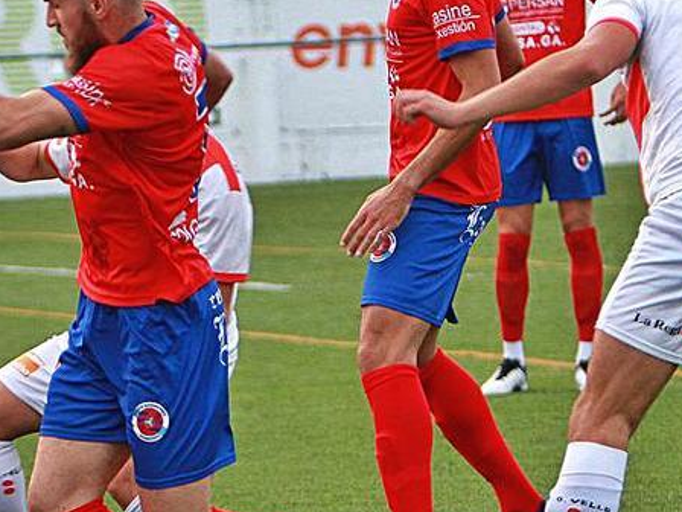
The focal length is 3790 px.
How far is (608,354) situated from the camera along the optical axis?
32.2ft

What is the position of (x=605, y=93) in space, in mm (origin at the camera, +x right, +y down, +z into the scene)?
(2723, -1672, 39093)

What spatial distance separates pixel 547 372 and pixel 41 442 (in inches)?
371

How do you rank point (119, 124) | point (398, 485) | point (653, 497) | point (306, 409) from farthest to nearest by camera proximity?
1. point (306, 409)
2. point (653, 497)
3. point (398, 485)
4. point (119, 124)

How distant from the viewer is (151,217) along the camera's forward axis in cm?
969

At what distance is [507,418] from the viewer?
16.9 metres

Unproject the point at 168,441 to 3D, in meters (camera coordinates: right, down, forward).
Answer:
(-0.44, 0.47, 9.58)

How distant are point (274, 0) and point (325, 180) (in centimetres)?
202

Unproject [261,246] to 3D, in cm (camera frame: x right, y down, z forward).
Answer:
(-64, -8, 3054)

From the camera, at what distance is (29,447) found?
16965 mm

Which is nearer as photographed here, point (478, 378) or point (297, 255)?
point (478, 378)

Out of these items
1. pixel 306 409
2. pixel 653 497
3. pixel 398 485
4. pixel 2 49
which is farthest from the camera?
pixel 2 49

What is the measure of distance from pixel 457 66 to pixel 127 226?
2.08 metres

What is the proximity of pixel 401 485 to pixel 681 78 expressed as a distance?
2045 millimetres

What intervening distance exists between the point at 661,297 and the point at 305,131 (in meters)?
31.3

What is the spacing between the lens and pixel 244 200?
41.7 ft

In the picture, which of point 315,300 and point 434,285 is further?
point 315,300

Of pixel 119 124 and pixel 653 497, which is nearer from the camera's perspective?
pixel 119 124

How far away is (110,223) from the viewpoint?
9723 mm

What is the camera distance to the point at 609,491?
9775 millimetres

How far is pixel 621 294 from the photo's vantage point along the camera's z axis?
9842 mm

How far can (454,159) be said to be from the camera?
1126 cm

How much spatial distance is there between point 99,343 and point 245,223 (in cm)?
278
